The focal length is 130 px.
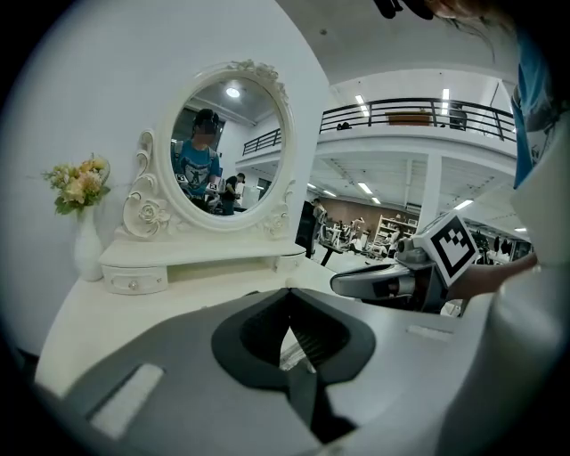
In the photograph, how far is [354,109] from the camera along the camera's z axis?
2.33 metres

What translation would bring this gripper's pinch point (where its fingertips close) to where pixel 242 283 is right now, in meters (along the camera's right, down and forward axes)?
(-0.156, 0.141, 0.309)

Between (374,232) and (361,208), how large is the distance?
1069mm

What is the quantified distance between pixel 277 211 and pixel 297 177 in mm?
214

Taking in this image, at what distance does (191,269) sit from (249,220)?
28.8 centimetres

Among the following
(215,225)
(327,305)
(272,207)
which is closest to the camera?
(327,305)

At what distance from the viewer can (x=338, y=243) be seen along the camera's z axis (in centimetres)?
514.4

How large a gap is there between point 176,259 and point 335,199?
541.0cm

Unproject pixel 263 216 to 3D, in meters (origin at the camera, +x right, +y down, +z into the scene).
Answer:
(-0.104, -0.039, 0.579)

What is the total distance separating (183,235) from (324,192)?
4.78m

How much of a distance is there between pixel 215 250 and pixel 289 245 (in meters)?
0.35

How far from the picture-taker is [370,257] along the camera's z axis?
4.67 metres

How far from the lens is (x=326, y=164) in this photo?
341.1 centimetres

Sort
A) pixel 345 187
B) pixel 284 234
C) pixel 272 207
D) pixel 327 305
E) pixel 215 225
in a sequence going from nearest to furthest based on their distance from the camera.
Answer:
pixel 327 305
pixel 215 225
pixel 272 207
pixel 284 234
pixel 345 187

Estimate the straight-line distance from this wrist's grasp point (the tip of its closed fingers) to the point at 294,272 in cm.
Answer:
50.1

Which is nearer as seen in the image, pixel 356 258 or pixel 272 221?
pixel 272 221

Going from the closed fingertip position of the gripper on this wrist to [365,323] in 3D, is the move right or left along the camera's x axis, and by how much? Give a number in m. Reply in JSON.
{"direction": "right", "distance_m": 0.032}

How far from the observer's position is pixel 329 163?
3370 millimetres

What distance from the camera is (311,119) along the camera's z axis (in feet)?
2.13

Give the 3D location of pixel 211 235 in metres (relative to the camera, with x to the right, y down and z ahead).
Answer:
(-0.273, 0.036, 0.450)

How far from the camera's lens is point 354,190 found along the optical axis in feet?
14.18

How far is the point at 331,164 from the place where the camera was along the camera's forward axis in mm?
3424

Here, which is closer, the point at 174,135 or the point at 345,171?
the point at 174,135

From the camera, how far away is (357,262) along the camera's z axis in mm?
4077

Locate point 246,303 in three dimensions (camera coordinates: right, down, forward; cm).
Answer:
(-2.7, 5.1, 7.9)

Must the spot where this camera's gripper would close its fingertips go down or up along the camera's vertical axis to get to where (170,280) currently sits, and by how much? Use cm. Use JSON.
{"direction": "down", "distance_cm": 11.0}

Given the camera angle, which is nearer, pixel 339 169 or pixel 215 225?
pixel 215 225
